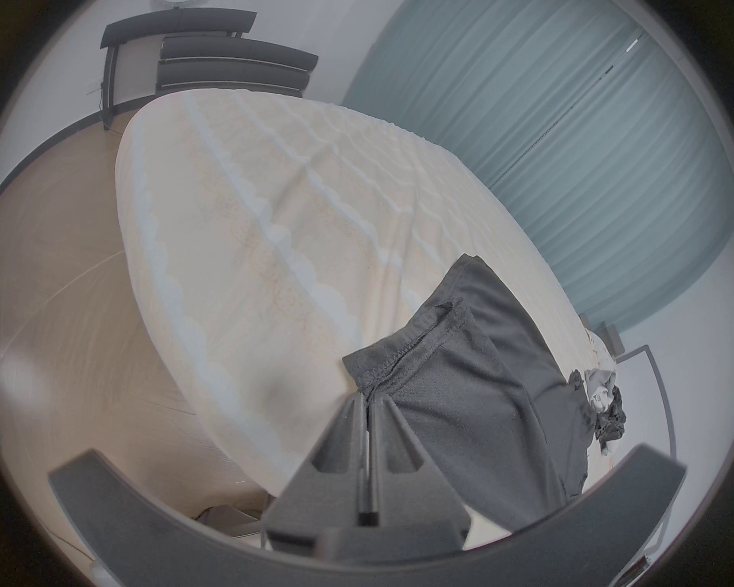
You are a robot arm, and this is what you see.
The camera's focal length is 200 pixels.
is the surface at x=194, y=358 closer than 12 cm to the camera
Yes.
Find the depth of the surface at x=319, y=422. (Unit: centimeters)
The camera sees the surface at x=319, y=422 at a depth of 8.4 cm.
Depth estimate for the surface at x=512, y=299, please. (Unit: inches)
In camera coordinates, the surface at x=512, y=299 has a depth of 9.5 in.
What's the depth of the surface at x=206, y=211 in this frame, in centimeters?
From where the picture was taken, the surface at x=206, y=211 is about 10.2 cm away.
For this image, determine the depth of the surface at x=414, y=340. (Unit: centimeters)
In this image, the depth of the surface at x=414, y=340 is roughly 13.4 cm.
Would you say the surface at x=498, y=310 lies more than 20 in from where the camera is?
No.
